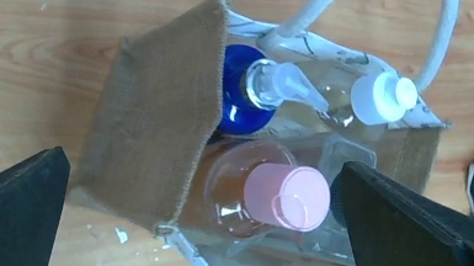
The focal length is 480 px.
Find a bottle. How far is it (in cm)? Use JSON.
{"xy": [253, 191], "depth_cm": 23.5}
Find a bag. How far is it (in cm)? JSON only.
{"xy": [154, 123], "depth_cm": 31.7}
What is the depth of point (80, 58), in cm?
38.2
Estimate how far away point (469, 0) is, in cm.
62.7
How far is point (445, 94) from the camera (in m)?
0.591
